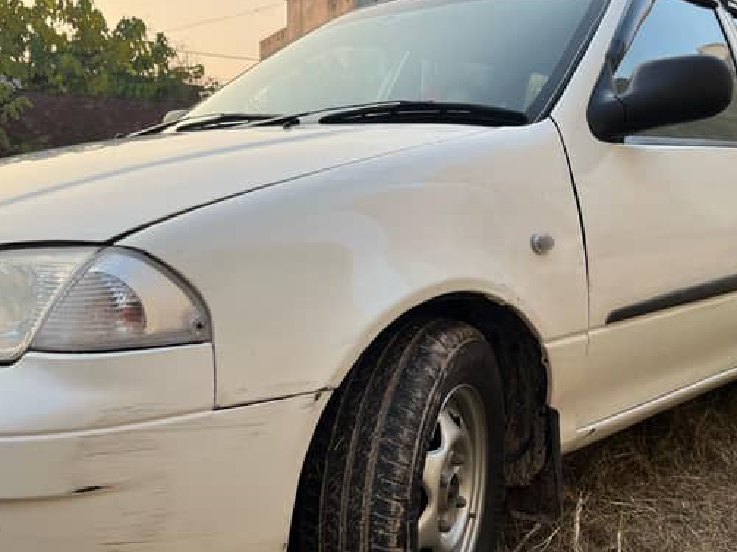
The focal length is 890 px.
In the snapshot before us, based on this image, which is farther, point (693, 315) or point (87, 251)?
point (693, 315)

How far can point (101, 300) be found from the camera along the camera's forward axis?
4.22 ft

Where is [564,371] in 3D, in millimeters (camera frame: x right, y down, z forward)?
(437, 213, 1964)

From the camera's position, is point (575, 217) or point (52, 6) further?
point (52, 6)

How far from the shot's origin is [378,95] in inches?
92.0

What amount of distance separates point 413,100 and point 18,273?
117 centimetres

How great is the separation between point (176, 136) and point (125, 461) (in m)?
1.11

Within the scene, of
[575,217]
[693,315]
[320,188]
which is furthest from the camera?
[693,315]

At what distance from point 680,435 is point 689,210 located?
1075 millimetres

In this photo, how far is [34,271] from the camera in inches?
53.0

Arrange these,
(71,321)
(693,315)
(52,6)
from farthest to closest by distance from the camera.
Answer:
(52,6)
(693,315)
(71,321)

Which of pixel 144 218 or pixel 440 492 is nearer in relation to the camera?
pixel 144 218

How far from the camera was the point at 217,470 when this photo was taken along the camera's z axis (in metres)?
1.34

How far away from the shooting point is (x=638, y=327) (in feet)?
7.15

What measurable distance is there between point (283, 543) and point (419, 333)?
47cm

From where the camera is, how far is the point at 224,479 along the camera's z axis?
1346mm

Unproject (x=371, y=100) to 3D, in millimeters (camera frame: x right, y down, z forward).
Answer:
(8, -449, 2317)

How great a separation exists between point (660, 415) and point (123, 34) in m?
10.5

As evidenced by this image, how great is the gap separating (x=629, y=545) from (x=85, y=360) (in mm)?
1563

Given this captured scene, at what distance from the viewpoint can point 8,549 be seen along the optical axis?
1.27 metres

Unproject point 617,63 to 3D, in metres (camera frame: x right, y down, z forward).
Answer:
(0.62, -0.52, 2.24)

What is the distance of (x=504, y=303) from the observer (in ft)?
5.87

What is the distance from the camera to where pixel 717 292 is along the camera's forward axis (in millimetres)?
2504
